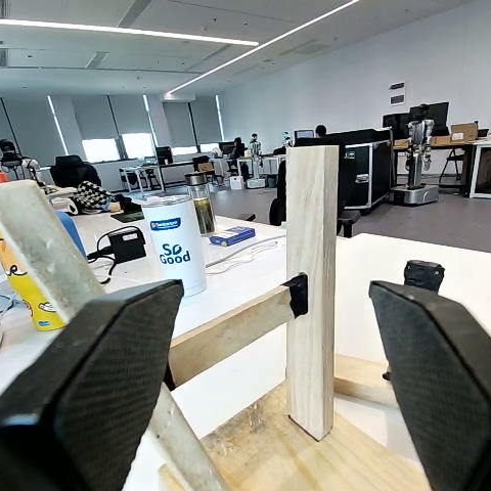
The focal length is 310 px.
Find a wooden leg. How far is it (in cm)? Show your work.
Position in the image: (312, 166)
Endpoints: (312, 147), (312, 436)
Apparent span = 436 - 147 = 289 px
Actual span ≈ 21.6 cm
Distance = focal length · actual span / apparent span = 310 · 21.6 / 289 = 23.2 cm
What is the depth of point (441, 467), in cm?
6.1
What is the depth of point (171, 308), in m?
0.089
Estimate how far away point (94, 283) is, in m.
0.121
